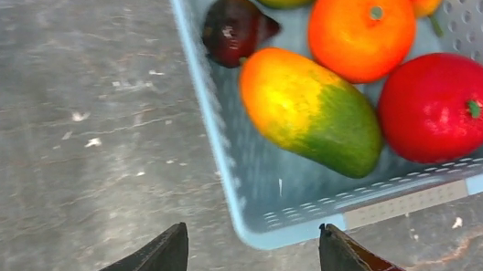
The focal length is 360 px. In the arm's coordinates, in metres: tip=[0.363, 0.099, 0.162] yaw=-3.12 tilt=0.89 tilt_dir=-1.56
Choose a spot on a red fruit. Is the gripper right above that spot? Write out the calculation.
Red fruit: pixel (441, 98)
Where the gripper would land: (250, 213)
Offset right in the picture: about 0.123 m
Offset up in the picture: about 0.075 m
Picture right, in the arm's axes = (cos(yaw), sin(yaw)) = (cos(-3.12), sin(-3.12)) = (-1.000, -0.022)
Picture up, in the arm's axes = (-sin(yaw), cos(yaw)) = (0.022, -1.000)
Move = offset right * picture right + offset up * picture up = 0.123 * (-1.000, -0.022) + 0.075 * (0.022, -1.000) = (-0.121, -0.078) m
Goal = tip + move = (0.363, 0.099) + (-0.121, -0.078) = (0.242, 0.021) m
Distance to move = sqrt((-0.121)^2 + (-0.078)^2) = 0.144 m
Lined up (within 0.02 m)? 0.144 >= 0.02, so no
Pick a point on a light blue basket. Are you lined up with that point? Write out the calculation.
Light blue basket: pixel (280, 193)
Where the gripper would land: (250, 213)
Offset right in the picture: about 0.025 m
Offset up in the picture: about 0.011 m
Picture right, in the arm's axes = (cos(yaw), sin(yaw)) = (cos(-3.12), sin(-3.12)) = (-1.000, -0.022)
Picture up, in the arm's axes = (-sin(yaw), cos(yaw)) = (0.022, -1.000)
Move = offset right * picture right + offset up * picture up = 0.025 * (-1.000, -0.022) + 0.011 * (0.022, -1.000) = (-0.025, -0.012) m
Goal = tip + move = (0.363, 0.099) + (-0.025, -0.012) = (0.338, 0.087) m
Distance to move = sqrt((-0.025)^2 + (-0.012)^2) = 0.028 m
Lined up (within 0.02 m)? 0.028 >= 0.02, so no
